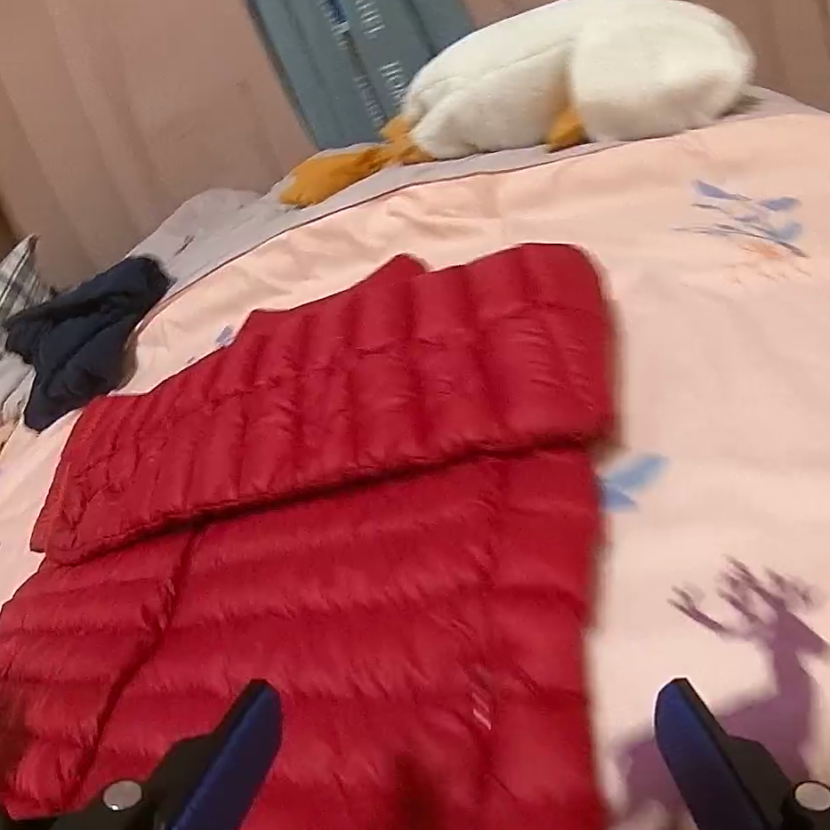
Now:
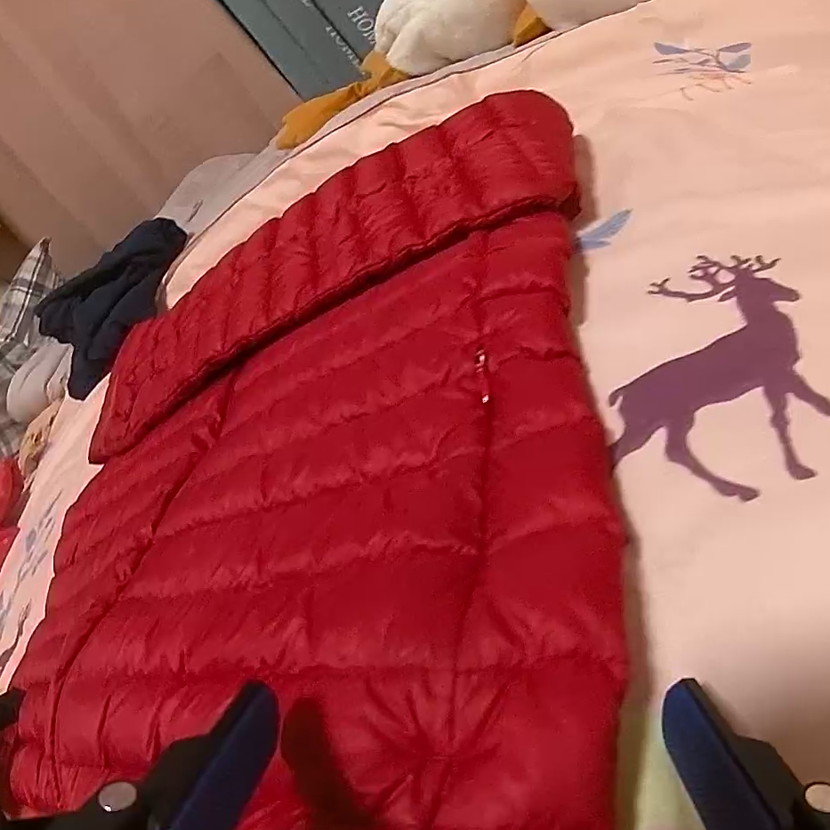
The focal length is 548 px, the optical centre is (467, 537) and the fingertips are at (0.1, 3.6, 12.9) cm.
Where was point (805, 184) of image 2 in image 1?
out of view
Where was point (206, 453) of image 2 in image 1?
[158, 644]
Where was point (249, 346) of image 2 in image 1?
[214, 513]
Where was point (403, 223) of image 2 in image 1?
[407, 415]
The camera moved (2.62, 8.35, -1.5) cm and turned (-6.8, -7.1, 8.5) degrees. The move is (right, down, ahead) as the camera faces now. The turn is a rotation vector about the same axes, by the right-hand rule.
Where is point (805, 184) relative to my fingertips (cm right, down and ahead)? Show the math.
Match in image 1: out of view, so can't triangulate
Estimated depth ≈ 17.5 cm
Right of the camera ≈ 15.5 cm
Down from the camera ≈ -16.1 cm
Offset = (right, down, depth) − fingertips = (15.5, -16.1, 17.5) − (0.1, 3.6, 12.9) = (15.4, -19.7, 4.6) cm
Between the fingers? no
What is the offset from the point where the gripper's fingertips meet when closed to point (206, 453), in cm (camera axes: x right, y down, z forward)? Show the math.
Match in image 1: (158, 644)
Lens distortion: too large to triangulate
Estimated depth ≈ 24.4 cm
Right of the camera ≈ -12.7 cm
Down from the camera ≈ -4.1 cm
Offset = (right, down, depth) − fingertips = (-12.7, -4.1, 24.4) − (0.1, 3.6, 12.9) = (-12.8, -7.7, 11.5) cm
Between the fingers? no
